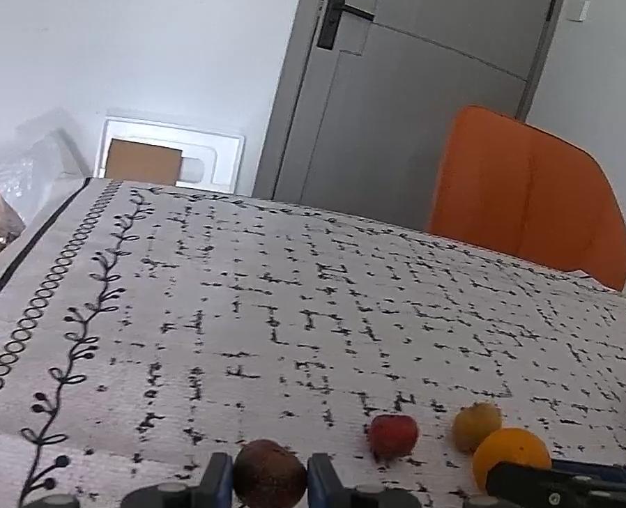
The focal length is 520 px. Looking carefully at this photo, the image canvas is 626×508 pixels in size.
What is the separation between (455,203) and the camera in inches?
29.64

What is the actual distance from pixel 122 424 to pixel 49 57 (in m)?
1.644

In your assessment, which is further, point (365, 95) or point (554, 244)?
point (365, 95)

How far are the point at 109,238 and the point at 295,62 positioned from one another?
1.378m

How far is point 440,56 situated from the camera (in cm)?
165.0

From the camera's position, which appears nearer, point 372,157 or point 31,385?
point 31,385

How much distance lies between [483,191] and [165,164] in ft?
3.691

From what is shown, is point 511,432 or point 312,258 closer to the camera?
point 511,432

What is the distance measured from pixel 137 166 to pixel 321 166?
23.99 inches

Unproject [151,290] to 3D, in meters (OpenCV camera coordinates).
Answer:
(-0.102, 0.022, 0.319)

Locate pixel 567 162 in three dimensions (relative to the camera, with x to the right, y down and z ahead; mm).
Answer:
(483, -189, 896)

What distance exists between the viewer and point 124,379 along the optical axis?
0.231 metres

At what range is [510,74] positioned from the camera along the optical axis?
5.593 ft

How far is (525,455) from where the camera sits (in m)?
0.212

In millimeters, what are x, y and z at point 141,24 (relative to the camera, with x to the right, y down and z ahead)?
(-522, -751, 1477)

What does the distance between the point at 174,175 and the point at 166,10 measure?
551 mm

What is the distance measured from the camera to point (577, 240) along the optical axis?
0.895m

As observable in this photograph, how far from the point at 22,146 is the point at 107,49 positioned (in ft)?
1.454

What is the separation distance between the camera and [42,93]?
1.506m

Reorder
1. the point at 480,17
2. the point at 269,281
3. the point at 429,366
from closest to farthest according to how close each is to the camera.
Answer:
the point at 429,366
the point at 269,281
the point at 480,17

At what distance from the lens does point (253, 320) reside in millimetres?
312

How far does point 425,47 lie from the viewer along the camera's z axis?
1631 mm

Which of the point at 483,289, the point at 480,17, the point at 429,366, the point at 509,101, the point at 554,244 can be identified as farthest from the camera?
the point at 509,101
